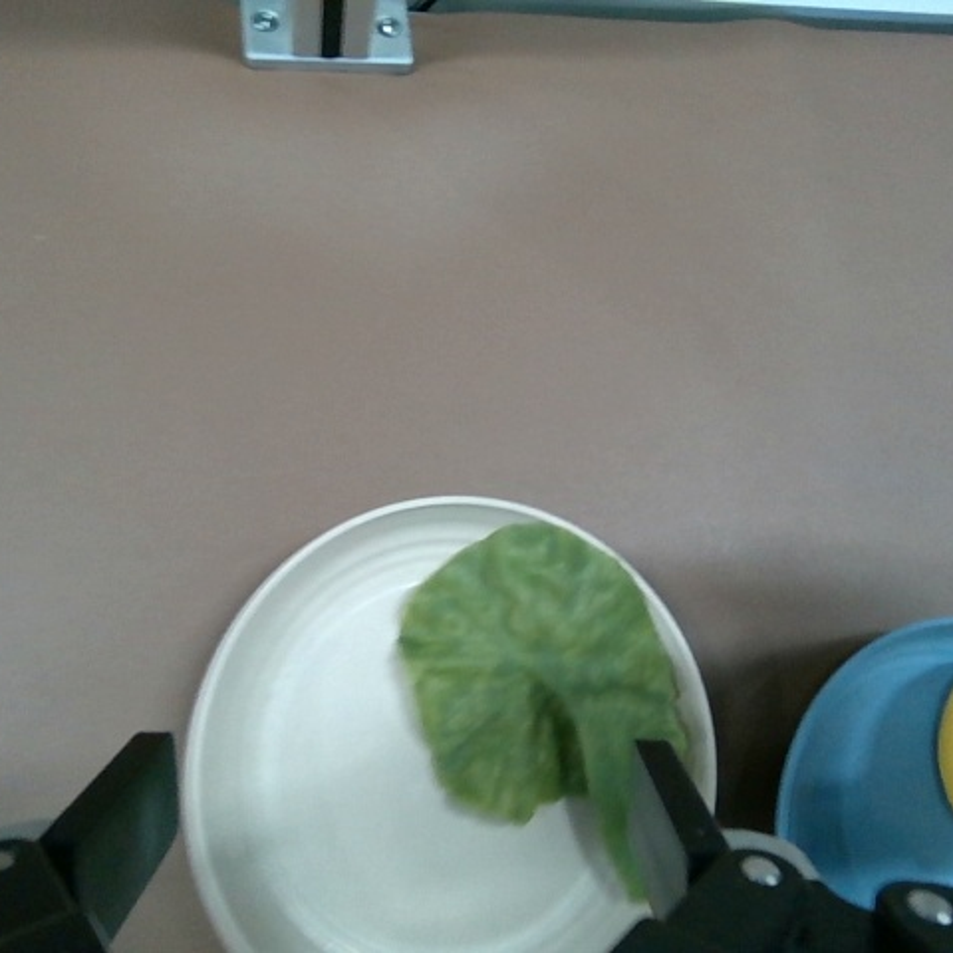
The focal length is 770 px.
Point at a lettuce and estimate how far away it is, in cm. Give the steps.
Pixel: (544, 672)
Edges: (431, 763), (675, 681)
Span in pixels = √((675 − 431)² + (763 − 681)²) = 257 px
Real span ≈ 10.2 cm
Depth = focal length × real span ÷ span in pixels = 770 × 10.2 ÷ 257 = 30.6 cm
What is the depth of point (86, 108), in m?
0.344
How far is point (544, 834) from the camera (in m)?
0.300
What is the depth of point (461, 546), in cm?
31.8
